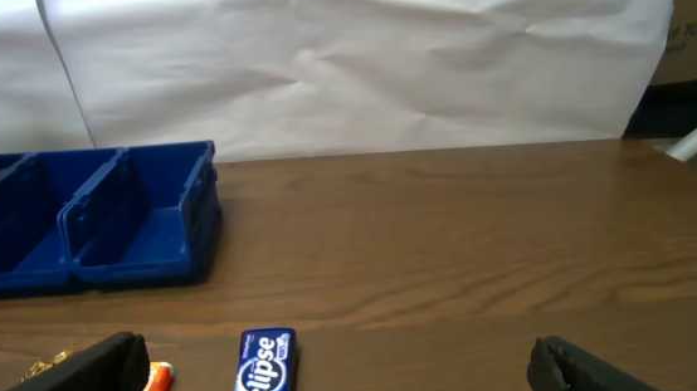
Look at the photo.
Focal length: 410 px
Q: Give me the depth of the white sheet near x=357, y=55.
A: 538 mm.
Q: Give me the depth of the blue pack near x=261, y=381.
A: 257 mm.
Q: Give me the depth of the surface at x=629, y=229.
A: 438 mm.
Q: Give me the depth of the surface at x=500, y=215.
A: 468 mm.
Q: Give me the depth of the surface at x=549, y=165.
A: 585 mm.
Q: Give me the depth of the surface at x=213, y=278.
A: 378 mm.
